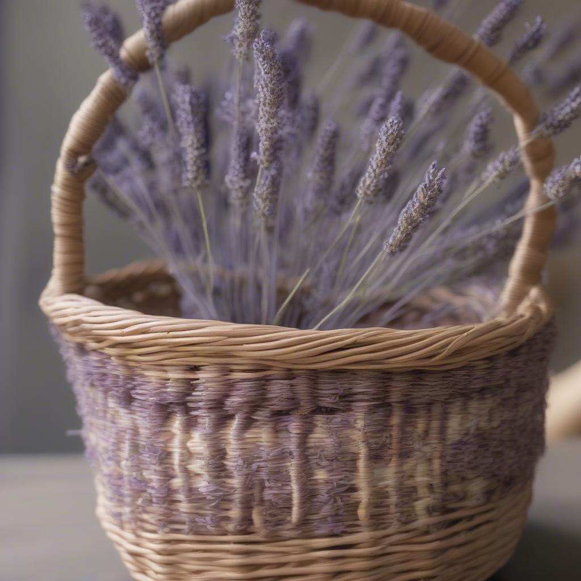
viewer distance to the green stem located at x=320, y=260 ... 46.1 cm
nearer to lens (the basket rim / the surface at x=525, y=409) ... the basket rim
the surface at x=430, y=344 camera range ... 40.4 cm
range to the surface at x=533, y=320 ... 44.8 cm
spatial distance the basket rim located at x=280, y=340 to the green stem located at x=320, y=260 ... 7.7 cm
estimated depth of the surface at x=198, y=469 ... 42.4 cm
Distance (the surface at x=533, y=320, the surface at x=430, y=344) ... 6.8 cm
